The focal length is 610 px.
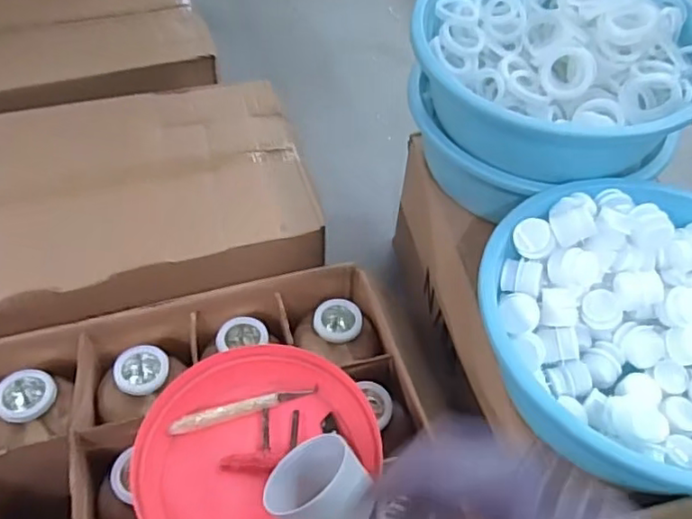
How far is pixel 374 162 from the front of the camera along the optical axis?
52.03 inches

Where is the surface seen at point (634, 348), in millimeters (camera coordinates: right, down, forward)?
(321, 98, 667)

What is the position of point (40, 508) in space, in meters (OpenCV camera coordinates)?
(-0.372, 0.303, 0.766)

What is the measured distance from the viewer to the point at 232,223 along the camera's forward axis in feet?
2.741

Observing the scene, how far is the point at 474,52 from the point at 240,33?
1.030 metres

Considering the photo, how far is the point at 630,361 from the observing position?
0.666 metres

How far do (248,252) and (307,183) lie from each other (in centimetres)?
14.0

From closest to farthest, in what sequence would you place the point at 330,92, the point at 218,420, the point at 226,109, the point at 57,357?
the point at 218,420, the point at 57,357, the point at 226,109, the point at 330,92

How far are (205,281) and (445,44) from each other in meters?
0.428

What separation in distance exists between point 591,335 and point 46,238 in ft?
2.239

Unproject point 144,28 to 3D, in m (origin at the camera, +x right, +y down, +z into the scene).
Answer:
(-0.366, -0.422, 1.122)

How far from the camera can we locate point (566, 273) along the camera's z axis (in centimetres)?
64.9

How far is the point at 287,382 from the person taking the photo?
669mm

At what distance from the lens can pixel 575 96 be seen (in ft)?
2.325

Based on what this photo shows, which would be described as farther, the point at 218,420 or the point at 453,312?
the point at 453,312

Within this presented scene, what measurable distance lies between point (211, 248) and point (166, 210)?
0.100 meters

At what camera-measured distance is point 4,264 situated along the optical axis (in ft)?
2.504

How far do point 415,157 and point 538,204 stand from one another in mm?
279

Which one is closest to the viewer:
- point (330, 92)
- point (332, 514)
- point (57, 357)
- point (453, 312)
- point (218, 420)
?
point (332, 514)

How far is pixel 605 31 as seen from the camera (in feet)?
2.339

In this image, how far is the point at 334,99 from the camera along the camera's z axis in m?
1.496

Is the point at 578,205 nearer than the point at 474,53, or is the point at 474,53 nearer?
the point at 578,205

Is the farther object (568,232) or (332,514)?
(568,232)
